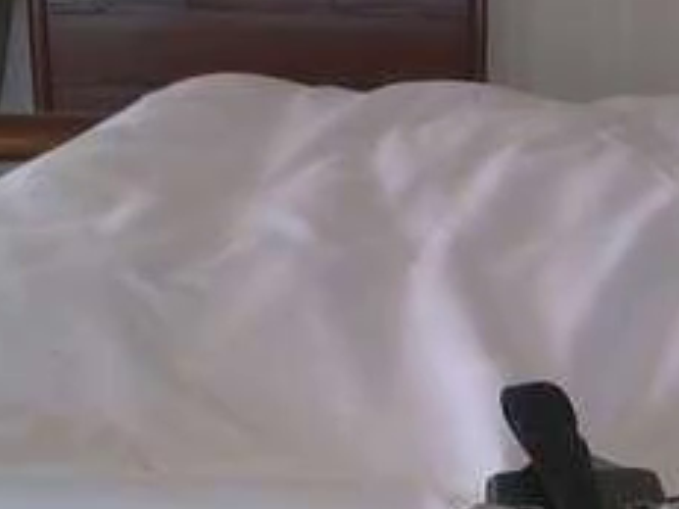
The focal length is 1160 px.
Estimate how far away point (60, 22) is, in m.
2.89
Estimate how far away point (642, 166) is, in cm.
91.6
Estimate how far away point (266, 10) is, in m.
2.95
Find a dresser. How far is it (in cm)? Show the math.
Location: (139, 10)
Opposite edges: (30, 19), (483, 19)
Size in the image = 483 - 30 = 453 px
Actual size ≈ 113.6 cm
Depth = focal length * actual size / size in the image = 1160 * 113.6 / 453 = 290.9 cm
